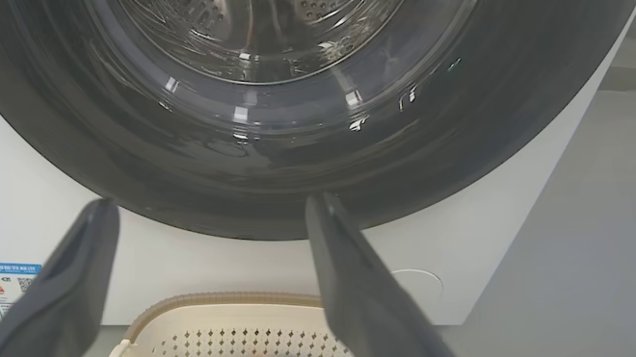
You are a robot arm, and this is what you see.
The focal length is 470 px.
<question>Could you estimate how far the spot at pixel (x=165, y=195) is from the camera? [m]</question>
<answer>0.389</answer>
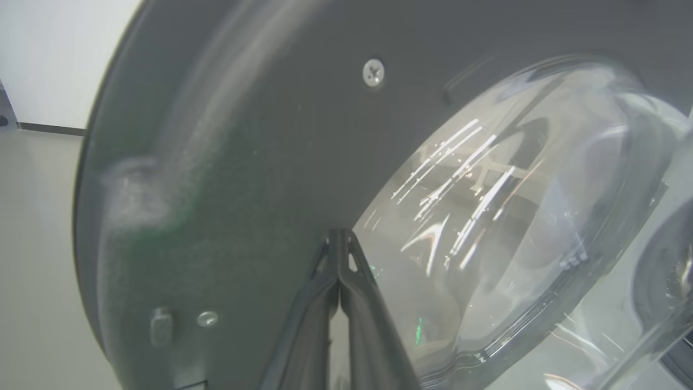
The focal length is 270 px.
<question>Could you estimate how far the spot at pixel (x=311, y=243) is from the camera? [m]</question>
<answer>0.106</answer>
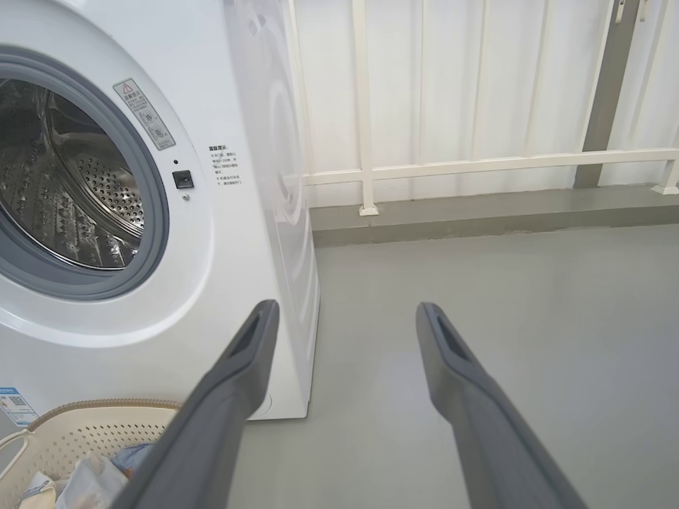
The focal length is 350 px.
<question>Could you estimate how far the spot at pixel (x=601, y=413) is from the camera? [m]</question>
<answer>0.578</answer>
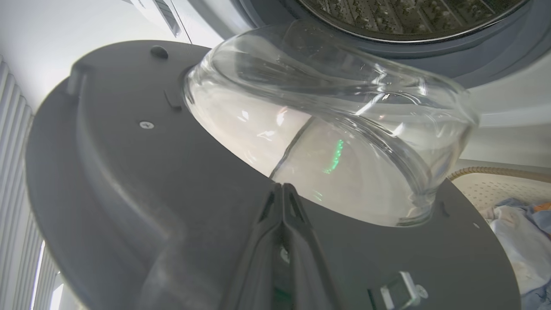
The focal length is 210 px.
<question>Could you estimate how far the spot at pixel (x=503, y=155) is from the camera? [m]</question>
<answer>0.326</answer>
